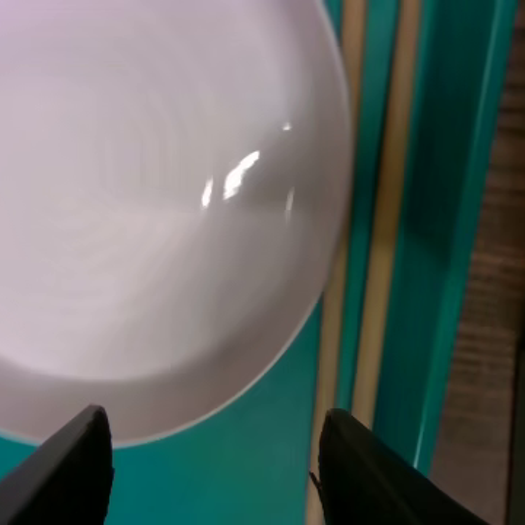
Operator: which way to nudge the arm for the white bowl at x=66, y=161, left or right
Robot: Left
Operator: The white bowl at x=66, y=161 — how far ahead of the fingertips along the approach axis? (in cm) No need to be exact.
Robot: 8 centimetres
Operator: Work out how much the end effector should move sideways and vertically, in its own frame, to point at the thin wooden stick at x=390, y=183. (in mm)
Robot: Right: 51 millimetres; up: 35 millimetres
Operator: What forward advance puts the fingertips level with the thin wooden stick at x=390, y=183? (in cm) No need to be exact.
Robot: 6 centimetres
